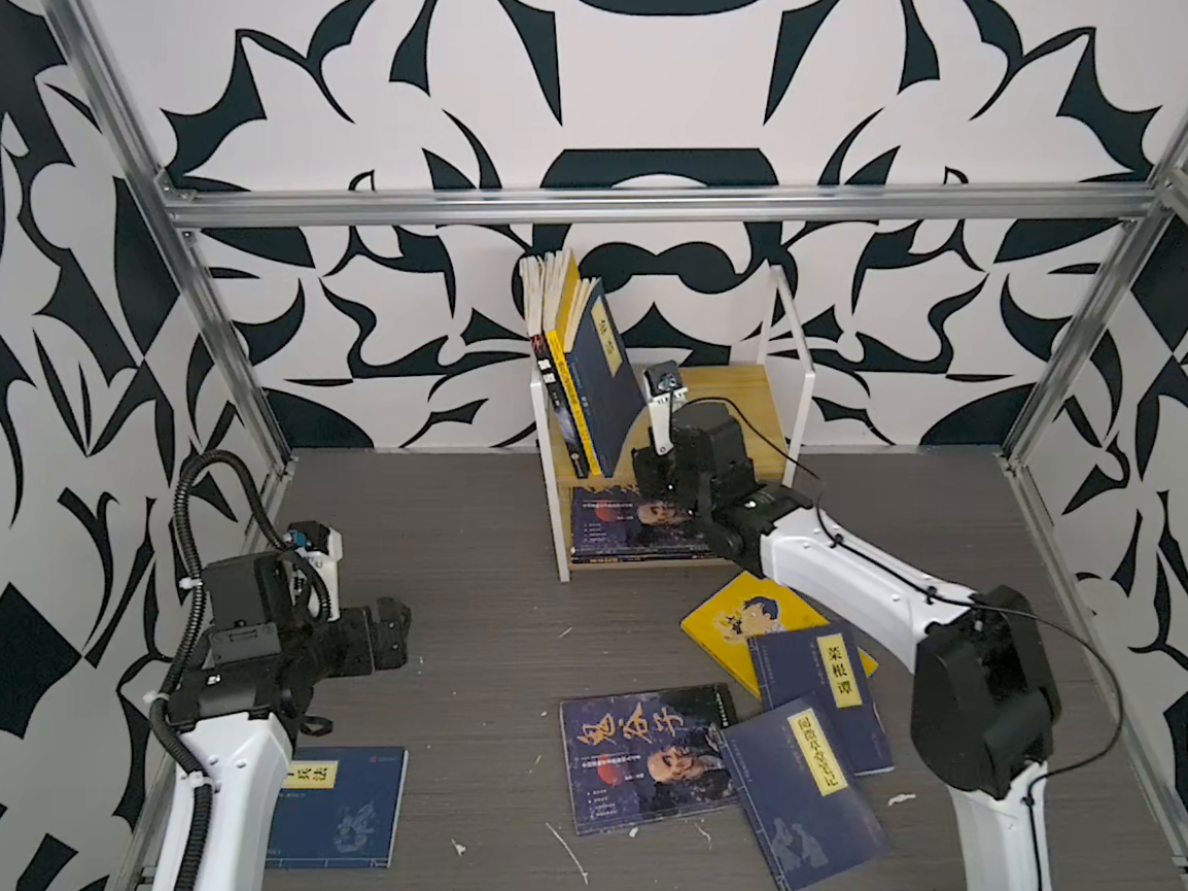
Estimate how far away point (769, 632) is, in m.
1.016
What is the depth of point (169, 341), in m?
0.974
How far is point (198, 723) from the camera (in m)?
0.528
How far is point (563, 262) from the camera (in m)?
0.848
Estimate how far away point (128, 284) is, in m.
0.889
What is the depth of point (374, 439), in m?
1.278
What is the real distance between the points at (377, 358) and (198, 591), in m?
0.631
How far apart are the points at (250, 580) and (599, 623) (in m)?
0.516
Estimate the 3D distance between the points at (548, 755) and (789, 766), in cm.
27.9
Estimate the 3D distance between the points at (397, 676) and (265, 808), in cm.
23.5
